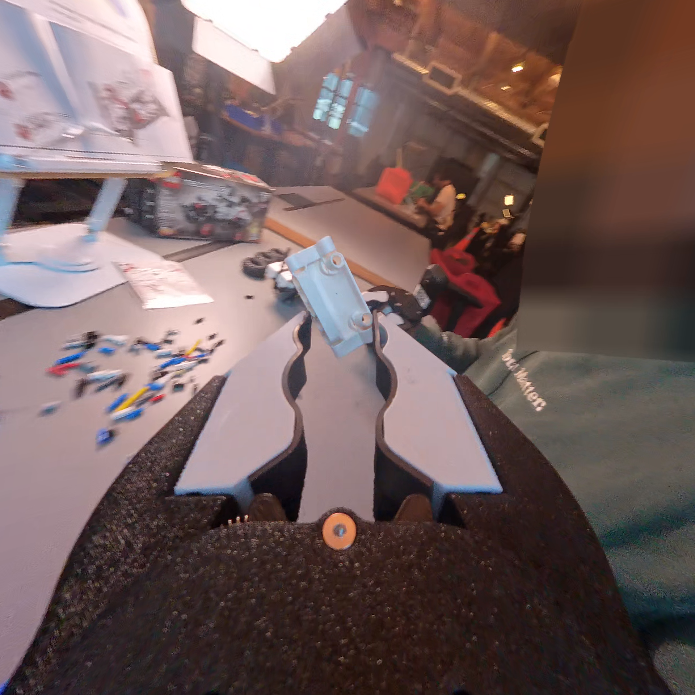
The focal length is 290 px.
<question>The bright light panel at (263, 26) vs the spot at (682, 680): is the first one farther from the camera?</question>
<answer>yes</answer>
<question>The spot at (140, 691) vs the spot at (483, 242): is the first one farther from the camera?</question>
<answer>no</answer>
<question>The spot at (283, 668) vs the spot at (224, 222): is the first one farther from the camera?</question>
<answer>no</answer>
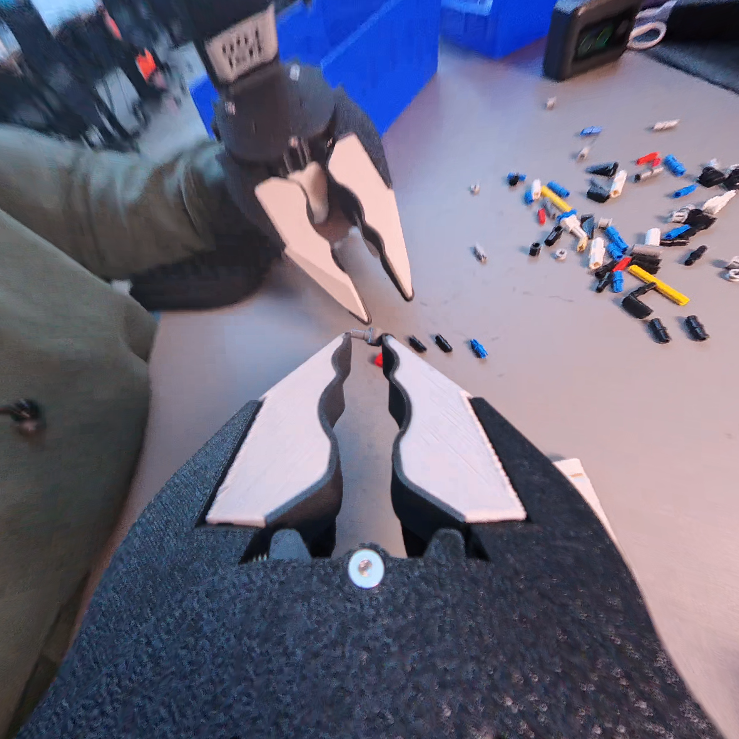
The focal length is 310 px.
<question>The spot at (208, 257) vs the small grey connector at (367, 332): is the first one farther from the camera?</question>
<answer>yes</answer>
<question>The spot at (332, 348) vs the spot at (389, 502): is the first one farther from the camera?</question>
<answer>no</answer>
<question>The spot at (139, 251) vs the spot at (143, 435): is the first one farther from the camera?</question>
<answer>yes</answer>
